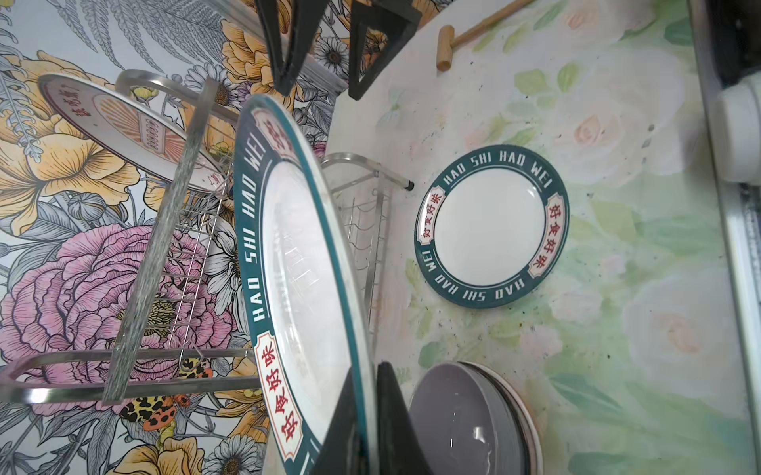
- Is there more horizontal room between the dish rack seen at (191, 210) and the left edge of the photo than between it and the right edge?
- No
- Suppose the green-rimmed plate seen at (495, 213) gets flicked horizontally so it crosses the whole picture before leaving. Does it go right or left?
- Left
